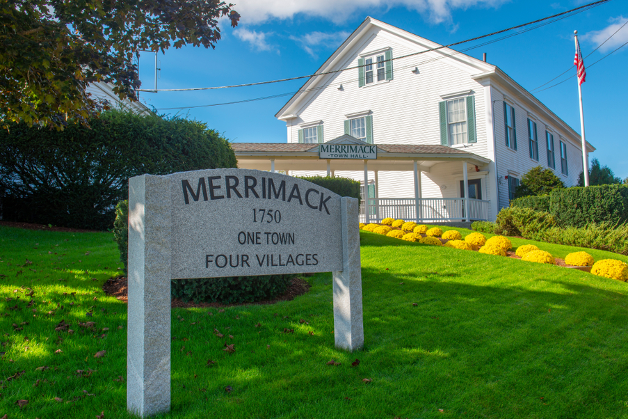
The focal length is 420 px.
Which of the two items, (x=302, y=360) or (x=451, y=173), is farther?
(x=451, y=173)

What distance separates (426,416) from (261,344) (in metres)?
1.81

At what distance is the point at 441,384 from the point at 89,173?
418 inches

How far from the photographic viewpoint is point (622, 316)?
577 centimetres

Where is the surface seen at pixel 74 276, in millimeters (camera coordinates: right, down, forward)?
(-3675, 1028, 6411)

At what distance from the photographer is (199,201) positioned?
3398mm

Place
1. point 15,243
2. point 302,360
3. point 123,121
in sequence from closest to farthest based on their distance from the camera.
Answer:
point 302,360
point 15,243
point 123,121

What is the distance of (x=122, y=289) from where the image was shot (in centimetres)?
608

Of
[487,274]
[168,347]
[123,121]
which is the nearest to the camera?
[168,347]

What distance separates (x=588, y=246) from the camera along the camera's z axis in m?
12.8

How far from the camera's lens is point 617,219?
46.3 feet

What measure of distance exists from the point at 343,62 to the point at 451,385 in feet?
69.9

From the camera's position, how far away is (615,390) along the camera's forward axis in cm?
384

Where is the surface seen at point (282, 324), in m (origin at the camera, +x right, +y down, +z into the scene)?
(-0.37, 1.33, 4.83)

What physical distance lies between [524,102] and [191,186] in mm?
22633

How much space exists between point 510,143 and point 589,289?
14.9m

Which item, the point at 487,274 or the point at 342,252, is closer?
the point at 342,252

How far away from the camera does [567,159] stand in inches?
1159

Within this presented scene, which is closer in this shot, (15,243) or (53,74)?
(53,74)

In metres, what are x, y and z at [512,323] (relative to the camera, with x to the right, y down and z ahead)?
(2.46, 1.42, 5.14)

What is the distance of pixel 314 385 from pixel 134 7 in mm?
6271

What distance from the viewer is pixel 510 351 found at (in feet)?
14.4

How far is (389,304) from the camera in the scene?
573 centimetres
